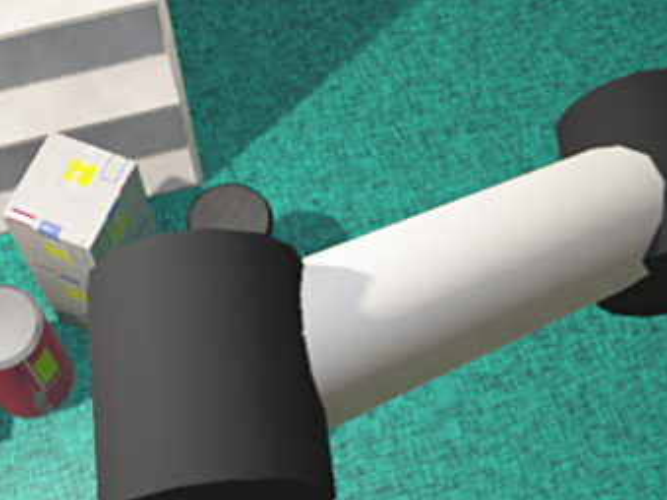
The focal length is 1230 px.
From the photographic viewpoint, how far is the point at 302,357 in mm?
456

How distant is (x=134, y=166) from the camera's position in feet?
2.804

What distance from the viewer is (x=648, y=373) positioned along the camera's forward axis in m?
0.992

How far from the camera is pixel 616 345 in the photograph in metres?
1.002

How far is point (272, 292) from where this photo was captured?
456mm

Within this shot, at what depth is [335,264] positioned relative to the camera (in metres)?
0.492
